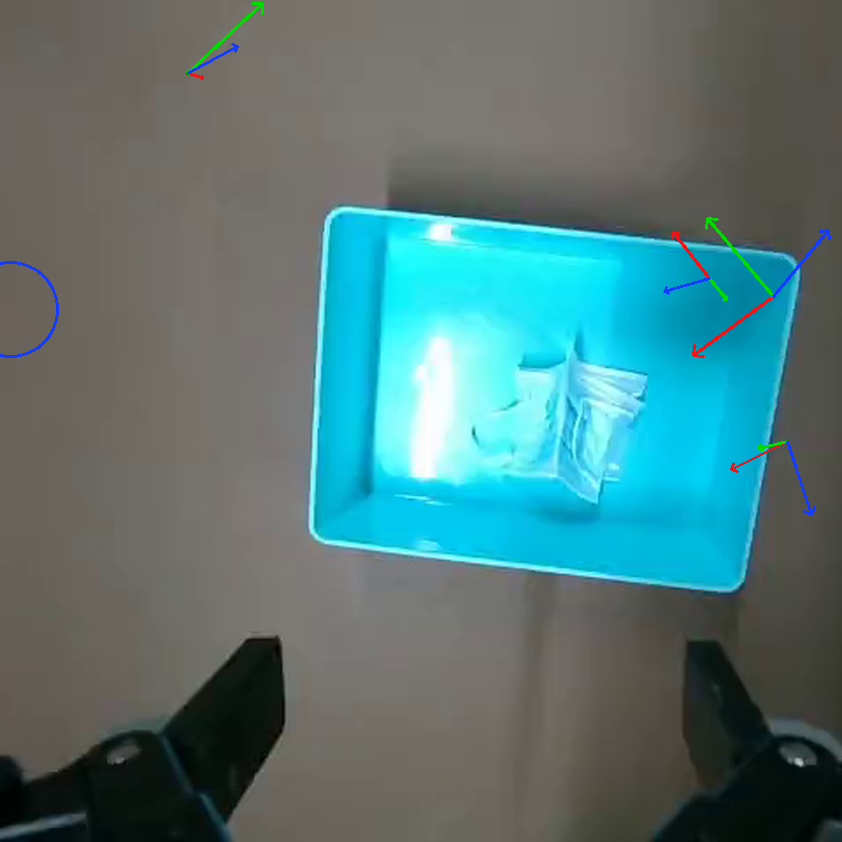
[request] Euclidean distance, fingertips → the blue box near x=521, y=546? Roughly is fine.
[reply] 377 millimetres
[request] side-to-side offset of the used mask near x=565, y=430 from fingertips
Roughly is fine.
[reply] right by 36 millimetres
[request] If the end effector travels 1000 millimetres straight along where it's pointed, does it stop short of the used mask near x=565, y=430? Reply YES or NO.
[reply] NO
